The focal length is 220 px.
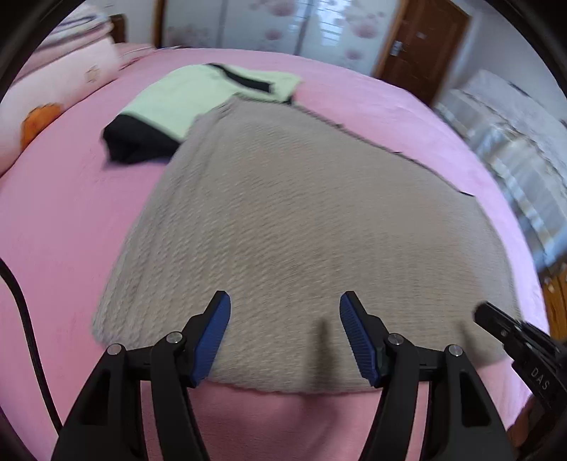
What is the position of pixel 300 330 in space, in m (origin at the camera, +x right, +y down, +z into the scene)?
(0.012, 0.063, 0.140)

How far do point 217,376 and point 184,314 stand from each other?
0.151 feet

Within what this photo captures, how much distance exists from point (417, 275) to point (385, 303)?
59 mm

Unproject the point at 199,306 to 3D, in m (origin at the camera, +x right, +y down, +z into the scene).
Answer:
(-0.055, 0.044, 0.131)

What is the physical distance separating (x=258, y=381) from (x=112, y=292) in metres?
0.12

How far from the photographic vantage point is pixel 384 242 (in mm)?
202

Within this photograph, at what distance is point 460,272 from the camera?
207 millimetres

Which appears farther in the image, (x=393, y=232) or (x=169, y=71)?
(x=169, y=71)

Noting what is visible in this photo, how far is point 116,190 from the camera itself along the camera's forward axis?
202mm

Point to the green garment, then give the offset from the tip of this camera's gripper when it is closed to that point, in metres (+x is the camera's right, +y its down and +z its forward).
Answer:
(184,96), offset (-0.168, -0.280, 0.154)

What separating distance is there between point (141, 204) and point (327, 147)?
23.6 cm

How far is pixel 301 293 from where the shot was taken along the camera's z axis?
15.7cm

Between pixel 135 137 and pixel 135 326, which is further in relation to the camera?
pixel 135 137

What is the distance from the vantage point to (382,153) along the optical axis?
0.30 metres

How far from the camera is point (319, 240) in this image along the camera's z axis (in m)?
0.19

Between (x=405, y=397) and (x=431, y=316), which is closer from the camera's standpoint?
(x=405, y=397)

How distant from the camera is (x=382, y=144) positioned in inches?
14.75

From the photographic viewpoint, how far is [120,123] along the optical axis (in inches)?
7.98
